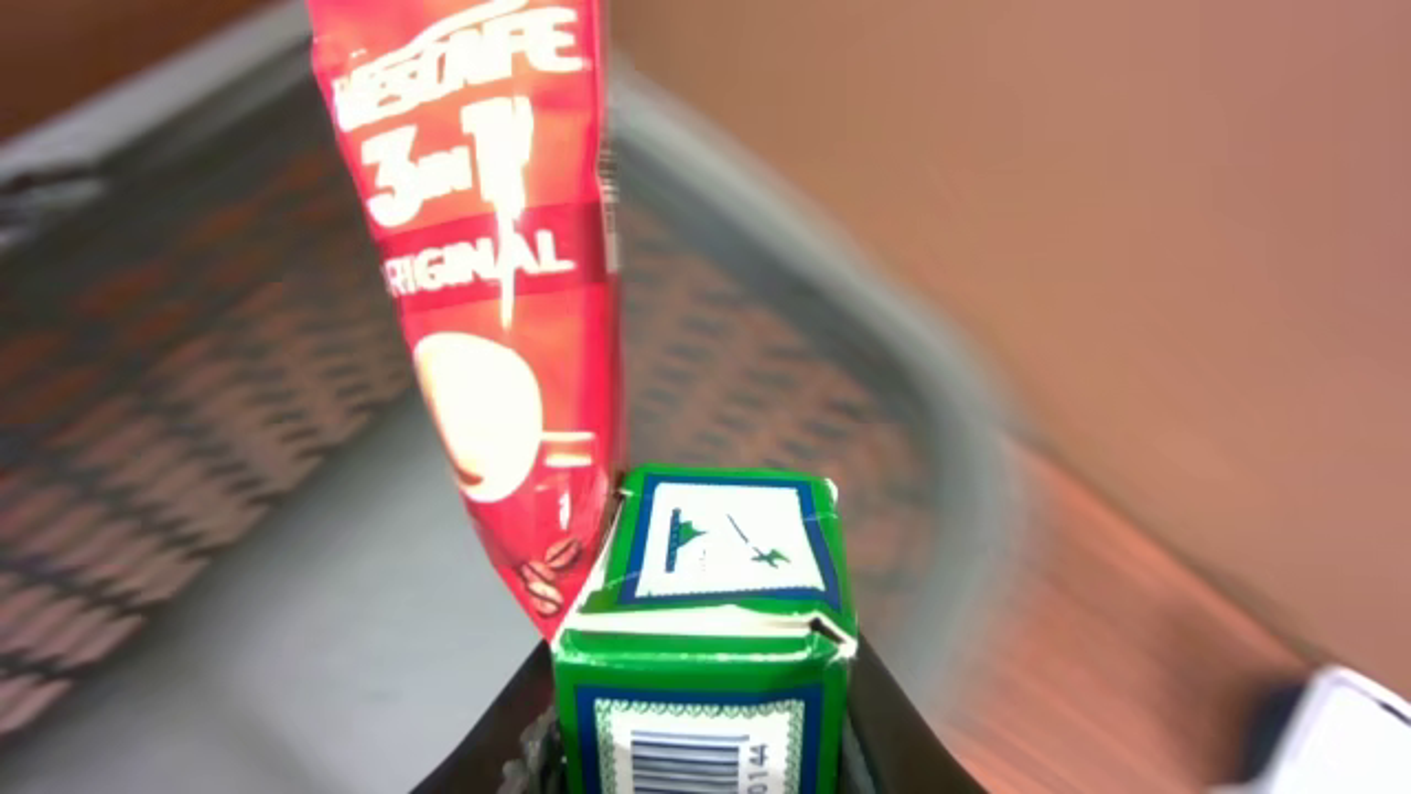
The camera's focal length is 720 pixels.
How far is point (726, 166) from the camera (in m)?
0.246
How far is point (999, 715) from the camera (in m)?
0.510
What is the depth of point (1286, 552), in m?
0.537
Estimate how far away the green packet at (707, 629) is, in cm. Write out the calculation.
True span ≈ 2.9 cm
Opposite edges: (561, 629), (856, 629)
Span in the image = 856 − 561 = 295 px
Distance from the camera = focal length × true span ÷ span in the image = 720 × 2.9 ÷ 295 = 7.1 cm
